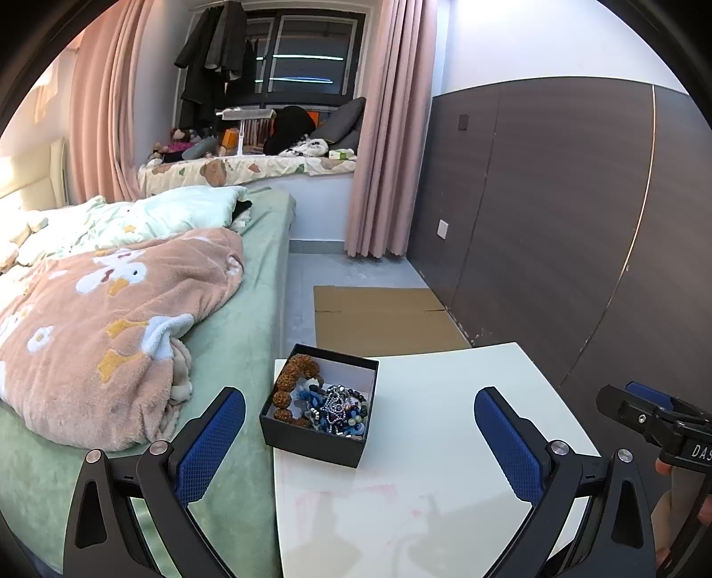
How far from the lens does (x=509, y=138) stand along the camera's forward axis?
2.675 feet

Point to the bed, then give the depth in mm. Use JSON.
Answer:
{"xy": [231, 311], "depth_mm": 470}

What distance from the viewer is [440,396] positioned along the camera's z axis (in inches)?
14.16

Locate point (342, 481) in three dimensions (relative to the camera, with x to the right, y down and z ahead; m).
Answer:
(-0.016, 0.178, 0.243)

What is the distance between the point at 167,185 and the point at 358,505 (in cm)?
193.4

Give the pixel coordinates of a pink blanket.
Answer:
[111,329]

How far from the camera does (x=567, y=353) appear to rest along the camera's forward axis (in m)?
0.649

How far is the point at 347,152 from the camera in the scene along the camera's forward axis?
1526mm

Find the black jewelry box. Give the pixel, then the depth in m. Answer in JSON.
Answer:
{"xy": [318, 404], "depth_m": 0.290}

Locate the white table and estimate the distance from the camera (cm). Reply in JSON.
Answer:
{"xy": [445, 444], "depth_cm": 29.2}

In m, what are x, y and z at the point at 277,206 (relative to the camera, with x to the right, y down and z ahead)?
(-0.363, -0.460, 1.128)

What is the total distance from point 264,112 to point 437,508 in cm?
194.8

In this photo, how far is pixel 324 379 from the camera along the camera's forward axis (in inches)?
13.74

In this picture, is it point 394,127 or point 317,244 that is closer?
point 394,127

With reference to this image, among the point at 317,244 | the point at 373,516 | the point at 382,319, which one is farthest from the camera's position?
the point at 317,244

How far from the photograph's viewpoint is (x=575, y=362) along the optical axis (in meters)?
0.617

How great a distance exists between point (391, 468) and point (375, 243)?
1.580 metres

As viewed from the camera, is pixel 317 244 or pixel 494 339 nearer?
pixel 494 339

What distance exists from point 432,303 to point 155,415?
1.386 metres

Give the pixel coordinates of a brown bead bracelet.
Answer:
(291, 384)

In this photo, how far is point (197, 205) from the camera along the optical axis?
0.710 metres

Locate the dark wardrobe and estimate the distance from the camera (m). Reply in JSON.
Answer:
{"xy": [556, 213], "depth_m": 0.671}

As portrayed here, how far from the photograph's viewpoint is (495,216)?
3.216ft
